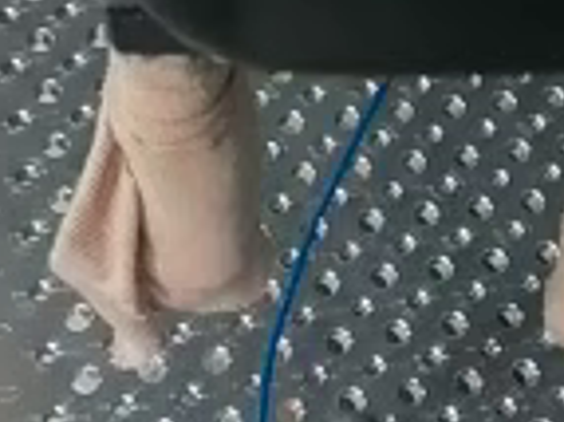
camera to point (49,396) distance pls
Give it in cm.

Seen from the camera, point (49,396) lies at a depth of 36.3 cm.

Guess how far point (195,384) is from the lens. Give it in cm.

Relative to the camera, point (195,384) sits at a depth of 37.1 cm.

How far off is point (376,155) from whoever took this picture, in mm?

Seen from the camera, point (376,155) lies at a depth of 412 mm.

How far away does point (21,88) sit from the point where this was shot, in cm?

Point (21,88) appears at a camera distance of 40.4 cm.

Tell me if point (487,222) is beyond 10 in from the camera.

yep

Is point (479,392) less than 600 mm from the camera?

yep

